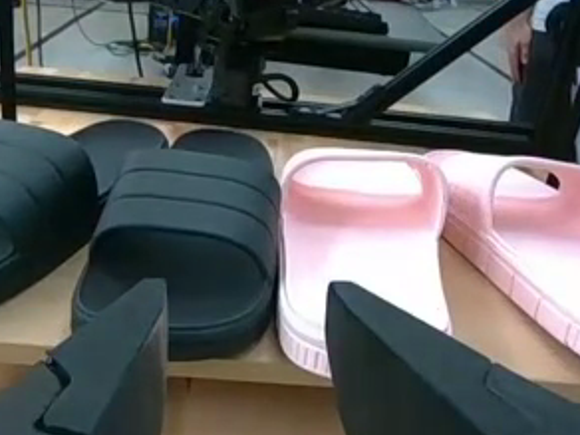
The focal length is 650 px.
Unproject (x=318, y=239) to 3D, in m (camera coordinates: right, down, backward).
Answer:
(0.014, 0.012, -0.361)

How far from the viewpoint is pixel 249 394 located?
380 millimetres

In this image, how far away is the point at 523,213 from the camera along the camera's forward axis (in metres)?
0.451

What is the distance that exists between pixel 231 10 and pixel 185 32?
4.80 inches

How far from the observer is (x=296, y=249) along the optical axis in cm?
34.9

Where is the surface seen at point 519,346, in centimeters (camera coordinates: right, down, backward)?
(11.5, 6.6, -35.2)

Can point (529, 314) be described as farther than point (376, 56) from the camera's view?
No

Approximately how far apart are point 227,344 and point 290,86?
0.593m

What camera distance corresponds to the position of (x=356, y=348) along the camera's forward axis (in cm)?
9.4

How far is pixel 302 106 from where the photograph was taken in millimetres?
785

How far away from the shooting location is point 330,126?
0.798 metres

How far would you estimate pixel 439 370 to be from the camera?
0.250 ft

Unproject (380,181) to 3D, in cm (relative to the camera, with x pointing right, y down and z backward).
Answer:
(5.6, -2.3, -42.7)

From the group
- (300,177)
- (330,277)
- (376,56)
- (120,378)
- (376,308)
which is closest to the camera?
(120,378)

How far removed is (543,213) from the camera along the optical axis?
45.2 cm

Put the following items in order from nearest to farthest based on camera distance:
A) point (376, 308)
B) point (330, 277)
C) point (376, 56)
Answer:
point (376, 308), point (330, 277), point (376, 56)

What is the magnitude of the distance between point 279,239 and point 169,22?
1.790ft

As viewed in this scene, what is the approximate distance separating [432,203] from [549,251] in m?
0.076

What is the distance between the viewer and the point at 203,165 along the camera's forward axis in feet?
1.169

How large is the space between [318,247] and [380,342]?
10.53 inches

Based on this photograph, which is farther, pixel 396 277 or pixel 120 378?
pixel 396 277

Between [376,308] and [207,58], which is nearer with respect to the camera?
[376,308]

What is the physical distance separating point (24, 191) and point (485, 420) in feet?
0.993
